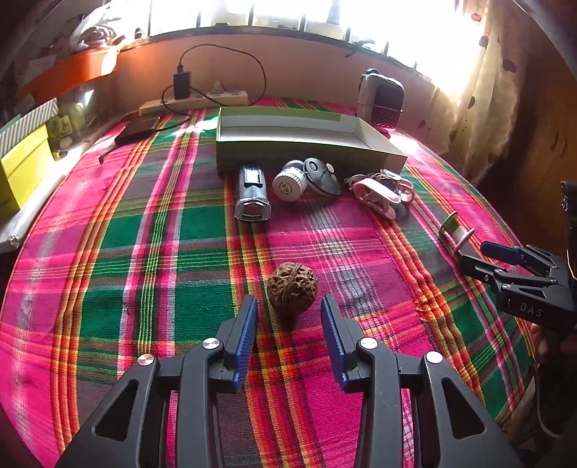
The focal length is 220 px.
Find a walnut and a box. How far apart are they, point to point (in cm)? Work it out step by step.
Walnut: pixel (291, 286), depth ≈ 11.5 cm
Box: pixel (325, 137), depth ≈ 32.3 cm
Offset in the image plane ≈ 20.2 cm
Depth offset = 32.3 − 11.5 = 20.8 cm
Distance = √(offset in the image plane² + depth offset²) = √(20.2² + 20.8²) = 29.0 cm
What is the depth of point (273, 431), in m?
0.081
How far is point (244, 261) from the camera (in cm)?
15.0
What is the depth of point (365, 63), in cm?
47.6
